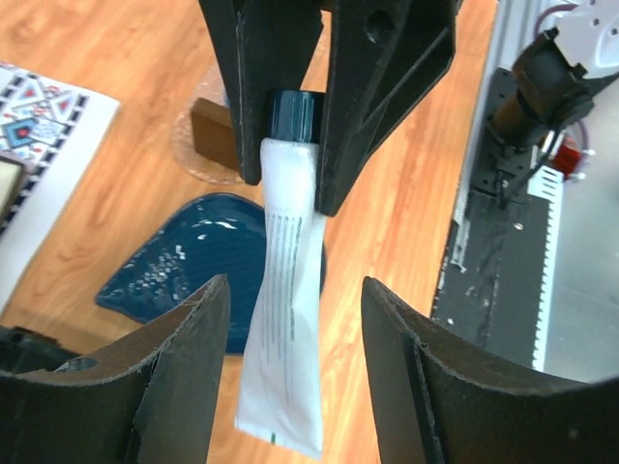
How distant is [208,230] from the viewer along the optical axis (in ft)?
1.35

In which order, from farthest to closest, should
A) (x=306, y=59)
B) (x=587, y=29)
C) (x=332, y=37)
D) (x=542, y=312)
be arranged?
(x=542, y=312), (x=587, y=29), (x=306, y=59), (x=332, y=37)

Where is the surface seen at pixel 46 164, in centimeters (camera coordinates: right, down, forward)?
(-27.6, -7.1, 43.0)

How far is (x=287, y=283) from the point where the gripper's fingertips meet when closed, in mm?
22

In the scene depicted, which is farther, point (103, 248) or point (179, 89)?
point (179, 89)

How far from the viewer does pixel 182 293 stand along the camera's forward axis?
38.8 centimetres

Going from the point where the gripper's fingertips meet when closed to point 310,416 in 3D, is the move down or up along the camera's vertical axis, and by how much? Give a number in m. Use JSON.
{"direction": "down", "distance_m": 0.064}

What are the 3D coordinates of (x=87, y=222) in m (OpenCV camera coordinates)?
(-0.226, -0.009, 0.418)

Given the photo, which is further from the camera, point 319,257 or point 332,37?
point 319,257

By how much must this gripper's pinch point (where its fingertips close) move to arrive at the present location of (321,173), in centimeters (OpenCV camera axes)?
(1.0, -4.0, 0.4)

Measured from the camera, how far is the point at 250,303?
39.8 cm

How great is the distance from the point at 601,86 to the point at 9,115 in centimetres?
61.2

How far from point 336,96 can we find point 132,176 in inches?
14.61

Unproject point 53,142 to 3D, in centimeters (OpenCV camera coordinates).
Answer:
(-27.5, -9.6, 43.9)

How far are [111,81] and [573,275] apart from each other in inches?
23.00

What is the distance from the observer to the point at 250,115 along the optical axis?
0.15 metres

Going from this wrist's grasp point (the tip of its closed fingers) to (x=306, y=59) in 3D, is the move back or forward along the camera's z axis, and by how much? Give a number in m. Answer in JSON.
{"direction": "forward", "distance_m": 0.026}

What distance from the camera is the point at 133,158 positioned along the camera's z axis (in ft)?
1.48

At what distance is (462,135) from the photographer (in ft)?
1.78

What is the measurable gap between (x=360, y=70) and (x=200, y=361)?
90 mm

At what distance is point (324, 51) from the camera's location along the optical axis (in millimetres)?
543

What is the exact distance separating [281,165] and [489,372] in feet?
0.34

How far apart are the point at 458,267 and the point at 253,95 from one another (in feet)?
1.26

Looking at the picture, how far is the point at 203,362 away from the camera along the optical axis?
10.3 cm

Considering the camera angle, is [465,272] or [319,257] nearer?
[319,257]

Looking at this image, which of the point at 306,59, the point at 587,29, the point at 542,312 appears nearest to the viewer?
the point at 306,59

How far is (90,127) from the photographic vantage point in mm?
452
